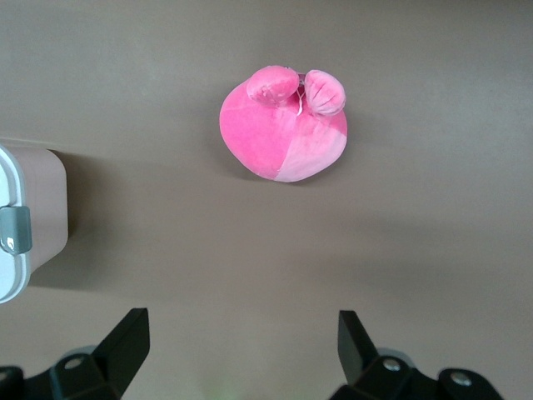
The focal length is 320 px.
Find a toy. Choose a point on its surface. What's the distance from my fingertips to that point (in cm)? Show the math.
Where the fingertips would meet: at (247, 318), depth ≈ 16.4 cm
Toy: at (284, 127), depth ≈ 39.8 cm
Ahead = object depth - fingertip depth = 39.8 - 16.4 = 23.4 cm
Right of the fingertips ≈ 3.0 cm
Down from the fingertips ≈ -15.1 cm
Straight-line distance = sqrt(ahead^2 + right^2 + down^2) = sqrt(23.4^2 + 3.0^2 + (-15.1)^2) = 28.0 cm
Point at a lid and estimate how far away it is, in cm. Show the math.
Location: (15, 227)
Edges: (15, 158), (15, 295)
Apparent size = 295 - 158 = 137 px
Physical size ≈ 19.4 cm
Distance from the camera = focal length * physical size / apparent size = 320 * 19.4 / 137 = 45.3 cm
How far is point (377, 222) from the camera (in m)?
0.57
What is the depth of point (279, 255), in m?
0.58
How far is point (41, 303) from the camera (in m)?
0.61
